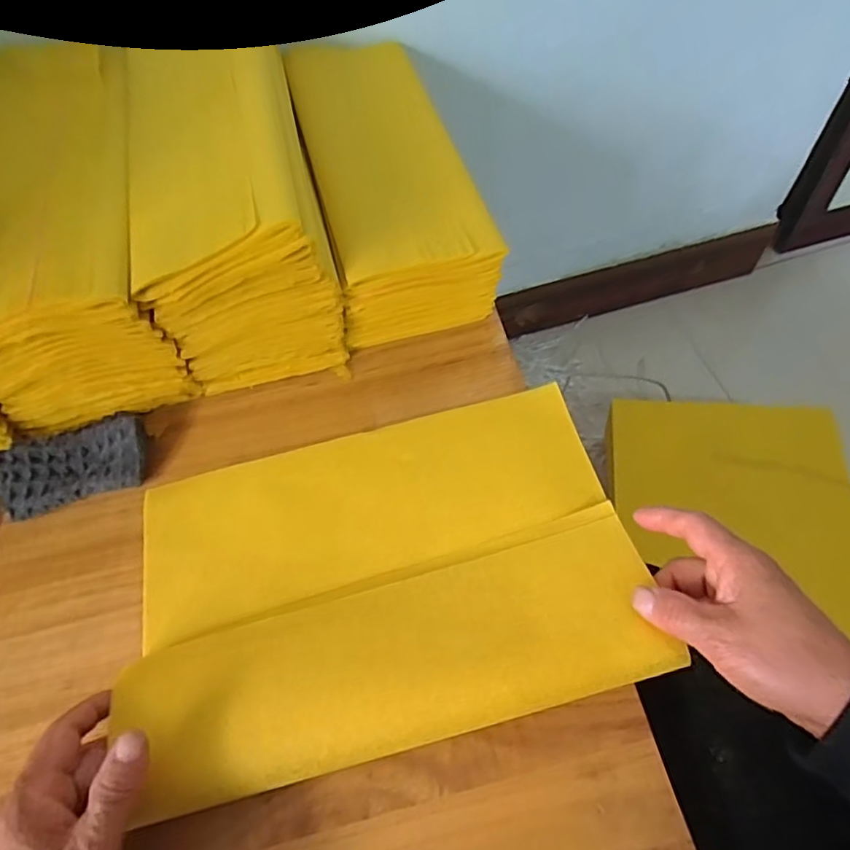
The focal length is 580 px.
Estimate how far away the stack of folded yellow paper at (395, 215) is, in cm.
51.2
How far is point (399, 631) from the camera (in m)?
0.35
